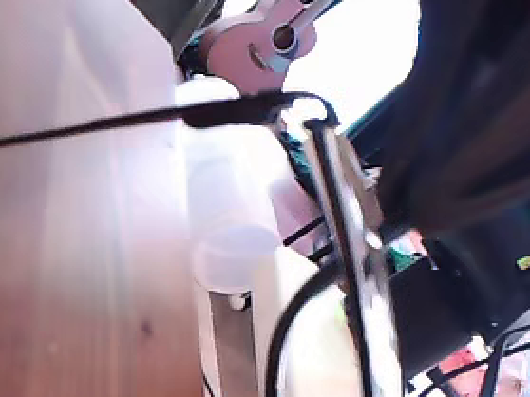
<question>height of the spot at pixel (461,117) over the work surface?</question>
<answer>Around 0.153m.</answer>
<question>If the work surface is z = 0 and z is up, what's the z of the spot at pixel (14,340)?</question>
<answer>Around 0.000m.</answer>
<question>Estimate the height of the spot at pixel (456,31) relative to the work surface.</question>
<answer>Around 0.161m.</answer>
